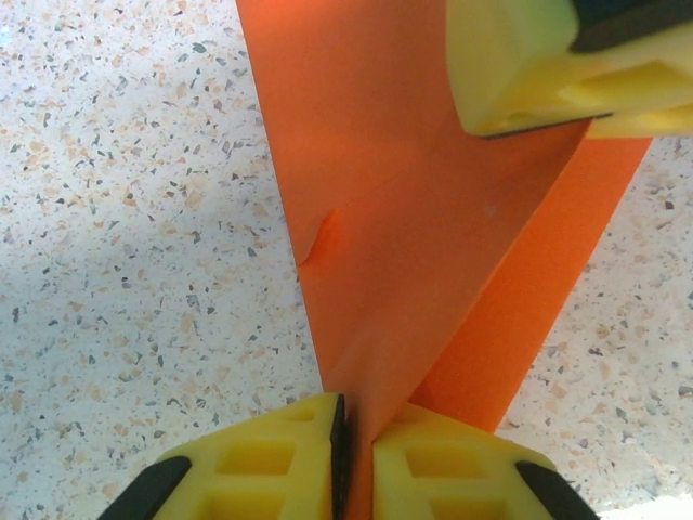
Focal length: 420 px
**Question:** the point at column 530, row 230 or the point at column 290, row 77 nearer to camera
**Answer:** point at column 530, row 230

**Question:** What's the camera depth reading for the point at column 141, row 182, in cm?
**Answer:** 12.5

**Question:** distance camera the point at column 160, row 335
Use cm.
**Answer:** 11.5

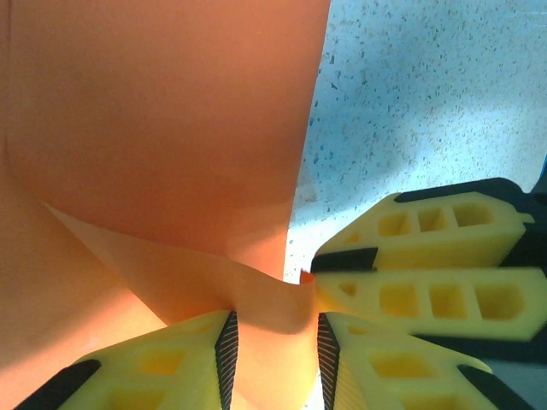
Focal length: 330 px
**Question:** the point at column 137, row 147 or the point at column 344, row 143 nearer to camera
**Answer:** point at column 137, row 147

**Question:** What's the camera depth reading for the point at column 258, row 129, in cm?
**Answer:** 11.6

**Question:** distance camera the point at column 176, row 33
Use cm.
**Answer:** 8.9

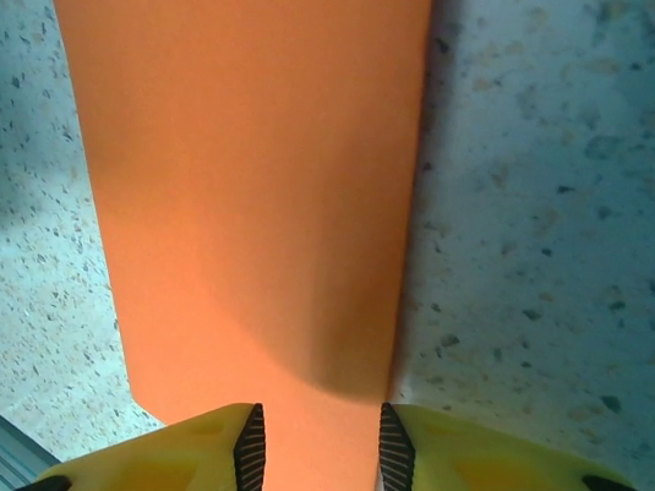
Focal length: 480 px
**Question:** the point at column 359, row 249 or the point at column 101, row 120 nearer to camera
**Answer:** point at column 359, row 249

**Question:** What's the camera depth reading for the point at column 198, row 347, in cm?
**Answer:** 13.0

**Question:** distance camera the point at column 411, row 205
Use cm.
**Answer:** 8.1

